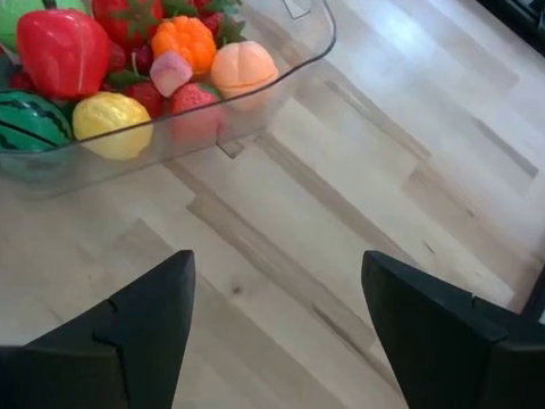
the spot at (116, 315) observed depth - 6.6 centimeters
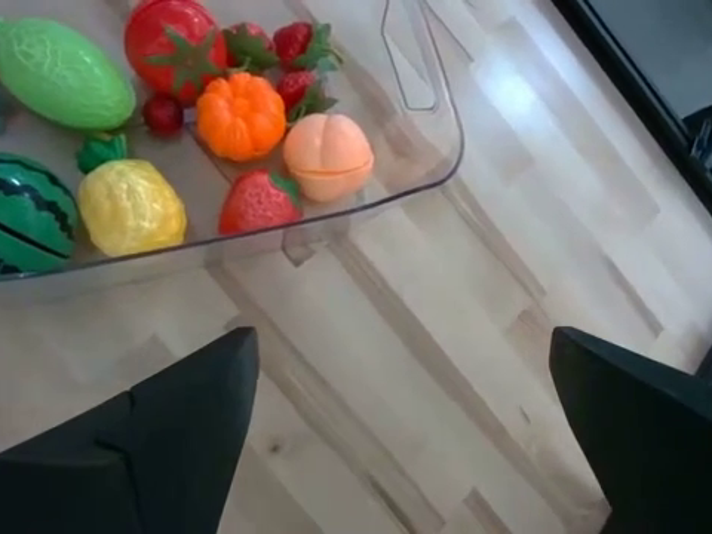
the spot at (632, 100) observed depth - 44.7 centimeters
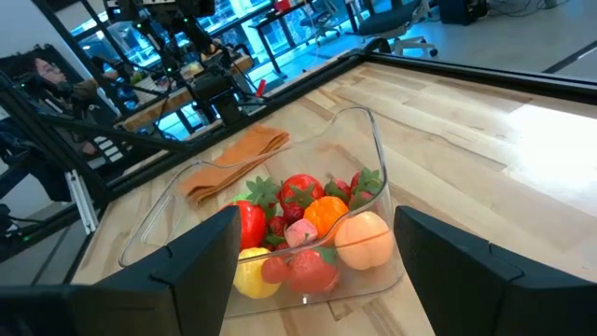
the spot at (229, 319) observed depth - 30.3 centimeters
